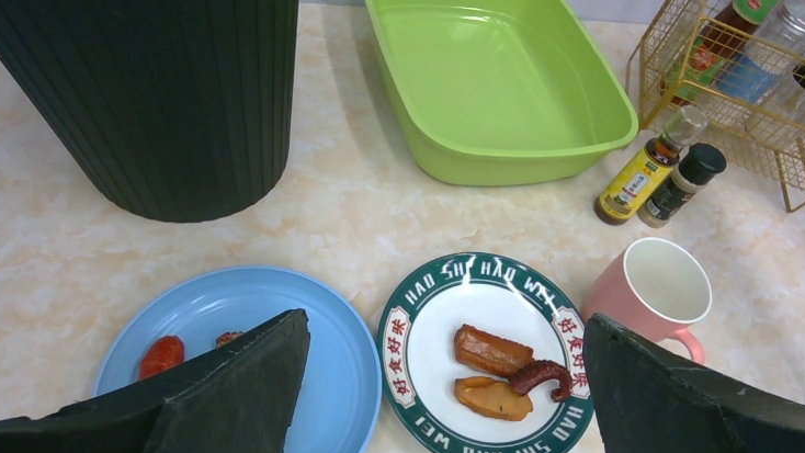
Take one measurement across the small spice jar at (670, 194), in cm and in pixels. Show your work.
Actual span ≈ 11.0 cm
Endpoints: (644, 221), (716, 148)
Span in pixels = √((716 - 644)² + (221 - 148)²) = 103 px
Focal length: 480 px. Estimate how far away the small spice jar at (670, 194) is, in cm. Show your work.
Distance = focal length · actual span / span in pixels = 480 · 11.0 / 103 = 51.3 cm
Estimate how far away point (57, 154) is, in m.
0.433
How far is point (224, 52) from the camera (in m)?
0.297
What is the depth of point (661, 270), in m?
0.428
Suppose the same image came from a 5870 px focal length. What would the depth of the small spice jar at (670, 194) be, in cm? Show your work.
Distance = focal length · actual span / span in pixels = 5870 · 11.0 / 103 = 626.9 cm
